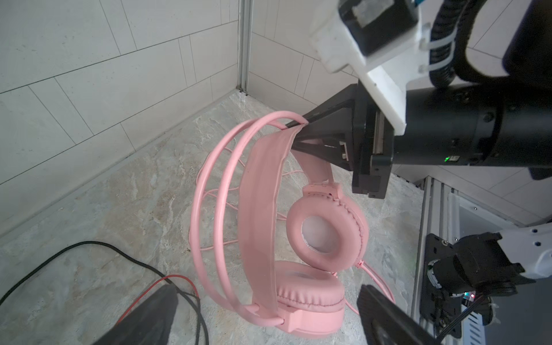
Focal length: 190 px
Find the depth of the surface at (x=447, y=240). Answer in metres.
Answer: 0.487
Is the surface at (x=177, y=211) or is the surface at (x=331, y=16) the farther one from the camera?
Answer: surface at (x=177, y=211)
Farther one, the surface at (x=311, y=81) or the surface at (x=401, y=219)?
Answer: surface at (x=311, y=81)
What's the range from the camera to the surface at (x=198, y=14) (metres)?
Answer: 0.505
